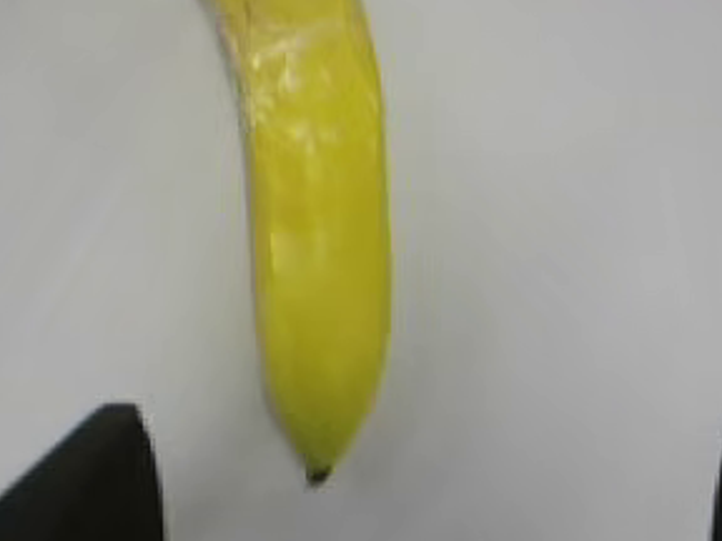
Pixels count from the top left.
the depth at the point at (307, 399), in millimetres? 285 mm
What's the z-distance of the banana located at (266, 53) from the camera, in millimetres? 275 mm
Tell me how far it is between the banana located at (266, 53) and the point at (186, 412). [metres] 0.090 m
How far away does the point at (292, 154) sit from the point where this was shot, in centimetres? 27.8 cm
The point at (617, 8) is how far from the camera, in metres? 0.320 m
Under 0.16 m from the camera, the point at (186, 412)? no
